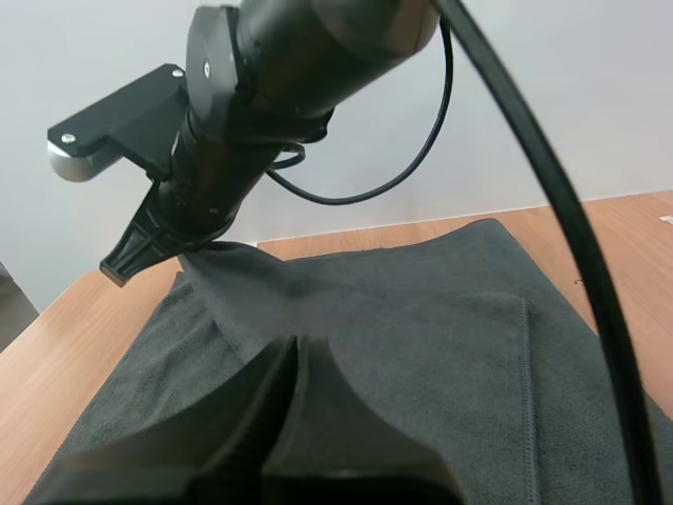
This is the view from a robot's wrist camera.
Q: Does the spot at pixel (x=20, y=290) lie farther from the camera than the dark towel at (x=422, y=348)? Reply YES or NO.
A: YES
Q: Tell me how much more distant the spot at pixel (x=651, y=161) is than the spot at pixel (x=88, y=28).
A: I'd say 0.060 m.
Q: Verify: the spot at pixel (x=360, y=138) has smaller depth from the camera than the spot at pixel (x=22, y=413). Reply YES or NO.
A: NO
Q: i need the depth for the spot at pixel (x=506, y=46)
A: I'd say 0.391 m.
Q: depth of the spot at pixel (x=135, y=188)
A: The depth is 0.472 m.
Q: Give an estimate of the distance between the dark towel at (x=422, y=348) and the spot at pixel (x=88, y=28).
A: My estimate is 0.423 m.
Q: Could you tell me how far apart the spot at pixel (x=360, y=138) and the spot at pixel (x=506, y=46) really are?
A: I'd say 0.166 m.
